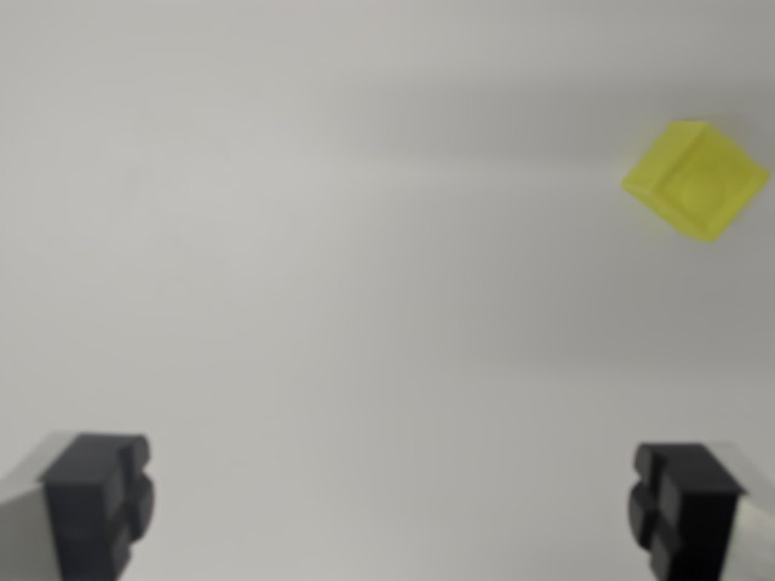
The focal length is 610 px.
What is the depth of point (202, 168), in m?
0.44
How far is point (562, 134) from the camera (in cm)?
42.2
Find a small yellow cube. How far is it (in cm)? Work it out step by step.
Position in the image: (696, 179)
Edges: (653, 144), (737, 214)
Apparent size = √((737 − 653)² + (214 − 144)²) = 109 px
Actual size ≈ 7.0 cm
Distance = focal length × actual size / apparent size = 610 × 7.0 / 109 = 39.2 cm
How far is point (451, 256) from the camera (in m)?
0.45
